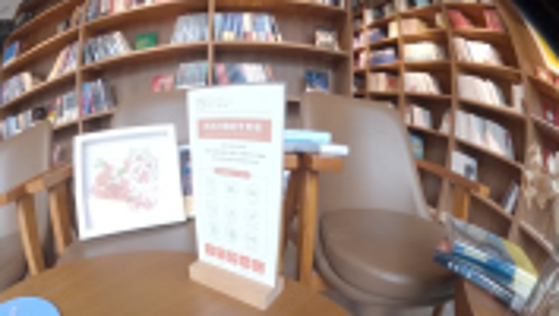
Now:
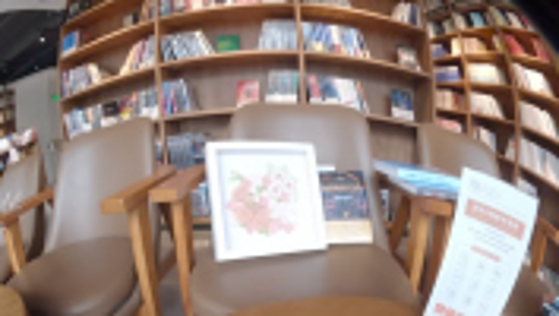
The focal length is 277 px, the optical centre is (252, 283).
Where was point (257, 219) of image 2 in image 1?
[117, 199]
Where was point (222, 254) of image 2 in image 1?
[83, 233]
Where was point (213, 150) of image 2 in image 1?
[79, 142]
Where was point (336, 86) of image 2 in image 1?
[244, 73]
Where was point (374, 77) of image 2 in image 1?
[290, 61]
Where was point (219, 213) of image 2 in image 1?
[81, 197]
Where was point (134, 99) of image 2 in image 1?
[58, 102]
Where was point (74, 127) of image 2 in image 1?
[7, 134]
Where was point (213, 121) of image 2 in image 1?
hidden
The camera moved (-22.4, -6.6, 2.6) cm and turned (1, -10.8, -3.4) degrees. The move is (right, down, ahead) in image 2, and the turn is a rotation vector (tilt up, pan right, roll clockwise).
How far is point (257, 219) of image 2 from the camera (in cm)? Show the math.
In image 1: (117, 199)
Lens distortion: too large to triangulate
Depth by eye ≈ 66.3 cm
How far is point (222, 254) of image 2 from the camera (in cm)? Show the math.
In image 1: (83, 233)
Lens distortion: too large to triangulate
Depth by eye ≈ 63.7 cm
